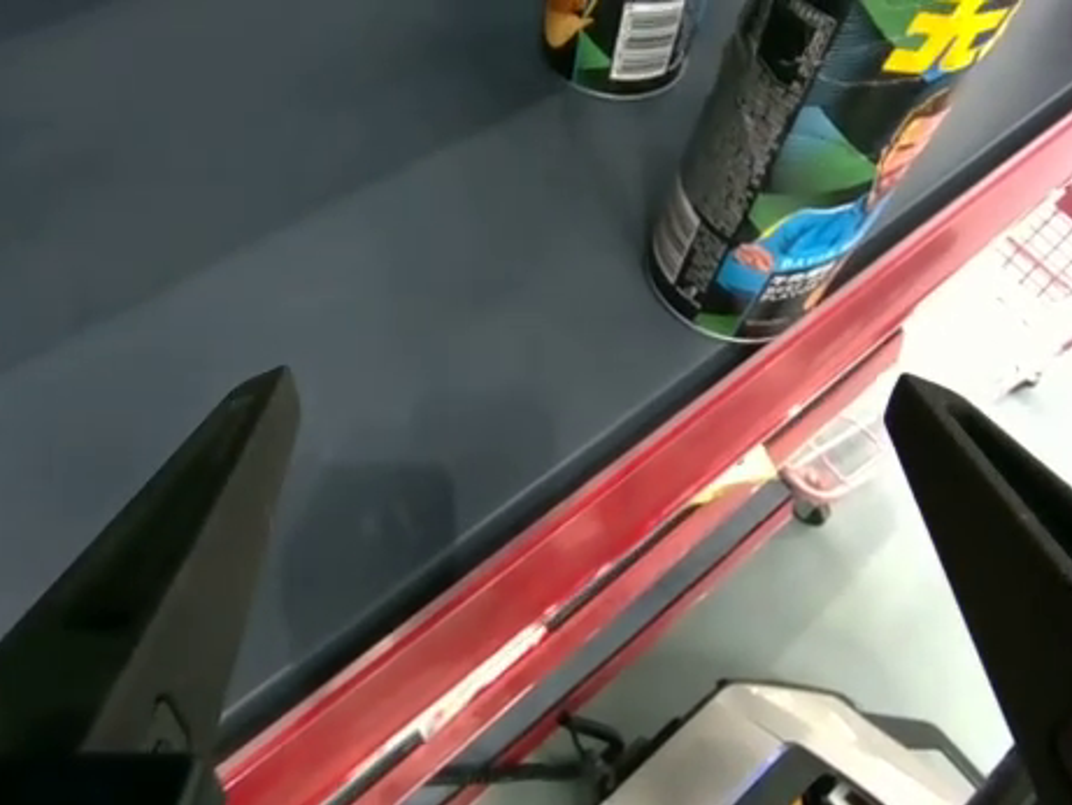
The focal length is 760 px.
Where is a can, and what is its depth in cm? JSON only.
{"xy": [845, 68], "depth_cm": 18.1}
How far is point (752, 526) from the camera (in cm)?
113.9
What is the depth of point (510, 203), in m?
0.293
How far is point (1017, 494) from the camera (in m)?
0.101
